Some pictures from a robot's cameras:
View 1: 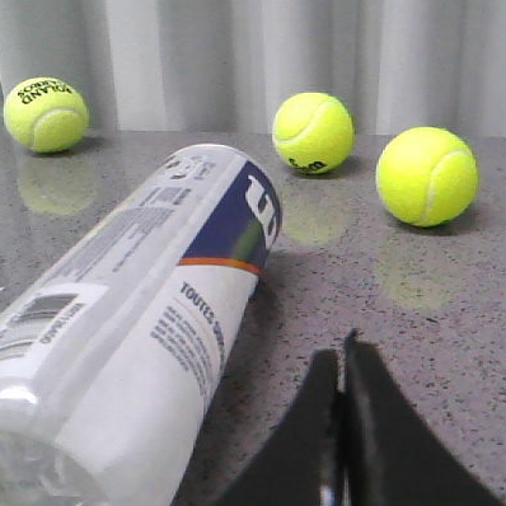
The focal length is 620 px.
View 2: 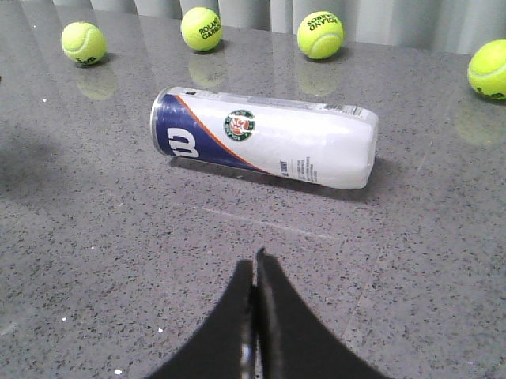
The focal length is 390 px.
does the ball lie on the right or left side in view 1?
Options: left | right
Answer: right
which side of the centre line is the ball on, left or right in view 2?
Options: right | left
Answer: right
